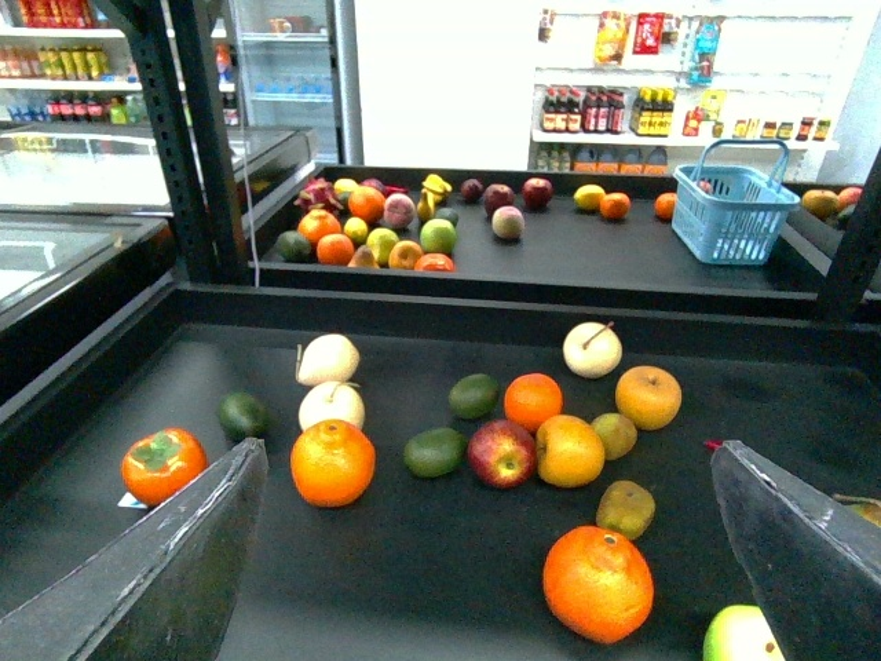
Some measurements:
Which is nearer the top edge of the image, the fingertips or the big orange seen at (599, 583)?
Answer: the fingertips
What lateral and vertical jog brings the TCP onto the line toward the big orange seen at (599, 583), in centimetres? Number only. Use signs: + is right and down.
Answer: [+13.1, +35.7]
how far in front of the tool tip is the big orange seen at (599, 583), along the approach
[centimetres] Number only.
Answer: 23.1
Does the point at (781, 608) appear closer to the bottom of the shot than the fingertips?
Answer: yes
